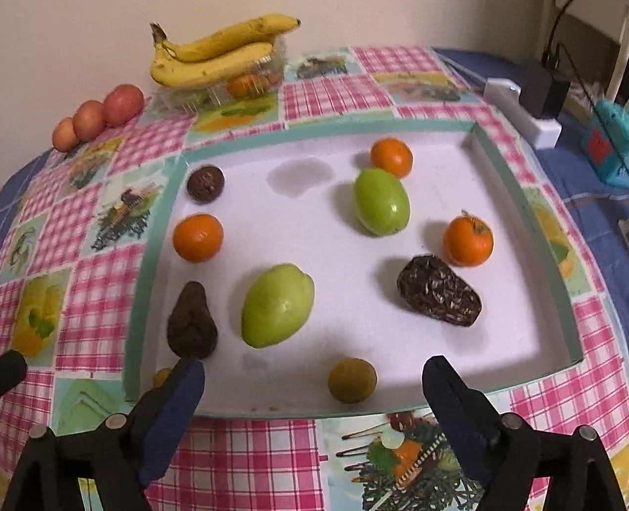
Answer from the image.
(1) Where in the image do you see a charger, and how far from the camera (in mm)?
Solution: (524,100), 257 mm
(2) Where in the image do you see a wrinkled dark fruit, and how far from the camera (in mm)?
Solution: (438,291), 160 mm
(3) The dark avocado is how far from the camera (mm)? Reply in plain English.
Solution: Estimated at 172 mm.
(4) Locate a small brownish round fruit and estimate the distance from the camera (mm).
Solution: (351,380), 151 mm
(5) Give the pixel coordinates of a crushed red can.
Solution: I can't spot any crushed red can.
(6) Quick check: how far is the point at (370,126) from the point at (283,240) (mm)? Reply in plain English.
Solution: I'd say 135 mm.
